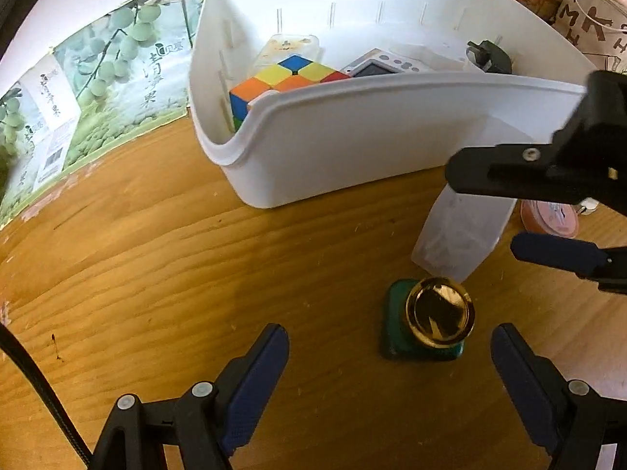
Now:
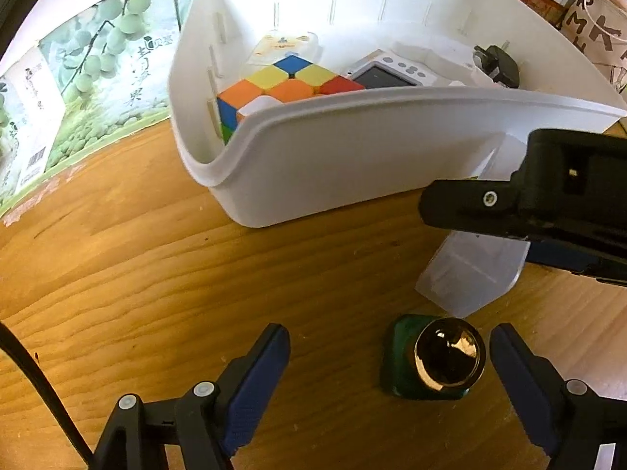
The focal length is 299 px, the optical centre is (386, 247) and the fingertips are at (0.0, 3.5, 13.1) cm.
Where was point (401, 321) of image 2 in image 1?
[396, 285]
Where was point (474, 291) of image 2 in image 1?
[464, 261]
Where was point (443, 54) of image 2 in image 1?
[437, 50]
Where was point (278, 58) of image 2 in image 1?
[282, 59]
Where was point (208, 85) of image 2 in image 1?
[219, 84]
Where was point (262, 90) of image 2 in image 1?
[269, 85]
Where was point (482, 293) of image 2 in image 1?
[472, 261]
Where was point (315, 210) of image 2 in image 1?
[318, 192]
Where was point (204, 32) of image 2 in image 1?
[214, 38]
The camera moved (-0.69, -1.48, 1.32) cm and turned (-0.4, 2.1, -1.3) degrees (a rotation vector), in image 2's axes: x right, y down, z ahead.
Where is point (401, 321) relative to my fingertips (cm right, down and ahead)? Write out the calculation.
Same point in image 1: (396, 285)
Lens distortion: small
With the camera's turn undone = (396, 285) rotated by (0.4, -2.1, 1.3) degrees = (384, 283)
Parallax in y = 283 - 321 = -38 px
Pixels from centre = 283 - 247 = 36 px
Depth = (focal length * move down - pixels from centre * move ahead) / parallax = (299 * (-1.48) - 36 * 1.32) / (-38) = (-442.52 - 47.52) / (-38) = -490.04 / (-38) = 12.9 cm
Right of the camera = (x - centre x) * depth / focal length = (401 - 386) * 12.9 / 299 = 0.6 cm
Down from the camera = (y - centre y) * depth / focal length = (321 - 247) * 12.9 / 299 = 3.2 cm
From the fingertips = (right, down, depth) - fingertips = (0.6, 3.2, 12.9) - (0.0, 3.5, 13.1) = (0.6, -0.3, -0.2) cm
Between the fingers? yes
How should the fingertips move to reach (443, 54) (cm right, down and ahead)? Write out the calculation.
Same point in image 1: (437, 50)
Lens distortion: too large to triangulate
Depth: about 23.0 cm
Right of the camera: about 5.2 cm
Down from the camera: about -17.8 cm
From the fingertips = (right, down, depth) - fingertips = (5.2, -17.8, 23.0) - (0.0, 3.5, 13.1) = (5.2, -21.3, 9.9) cm
Between the fingers? no
